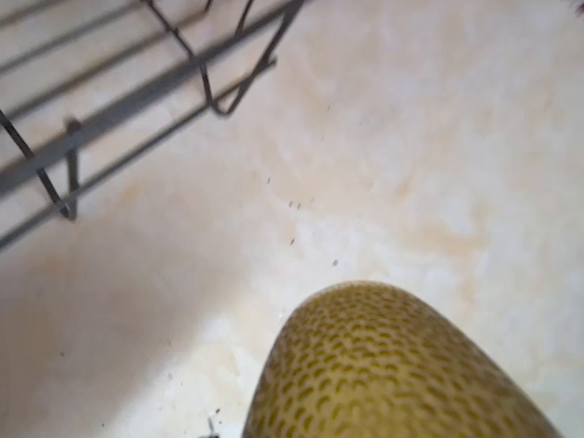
### Need the farther of the spot at pixel 437,113 and the spot at pixel 5,318 from the camera. Format: JSON
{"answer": "spot at pixel 437,113"}

### Out of the spot at pixel 281,237 and the spot at pixel 539,12, which is closer in? Format: JSON
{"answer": "spot at pixel 281,237"}

### is the spot at pixel 85,30 further away than 100mm from cam
Format: JSON
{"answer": true}

